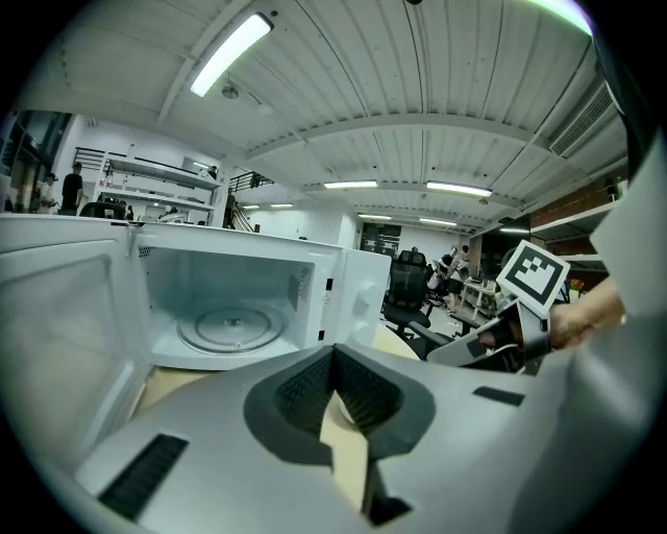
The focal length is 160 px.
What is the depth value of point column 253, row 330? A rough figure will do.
32 cm.

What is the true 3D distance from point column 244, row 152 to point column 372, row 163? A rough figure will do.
276 cm.

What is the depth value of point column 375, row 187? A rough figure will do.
366 cm.

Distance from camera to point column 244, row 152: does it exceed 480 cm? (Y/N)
N.

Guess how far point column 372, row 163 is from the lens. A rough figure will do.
287 cm.

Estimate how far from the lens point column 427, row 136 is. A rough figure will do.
171 cm.

